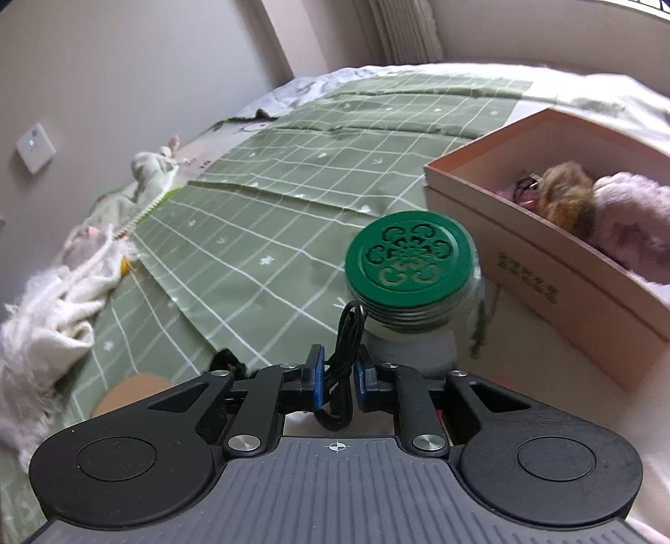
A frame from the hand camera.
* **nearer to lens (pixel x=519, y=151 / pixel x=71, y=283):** Pixel x=519, y=151
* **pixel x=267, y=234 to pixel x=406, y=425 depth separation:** 0.269 m
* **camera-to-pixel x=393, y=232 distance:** 0.159 m
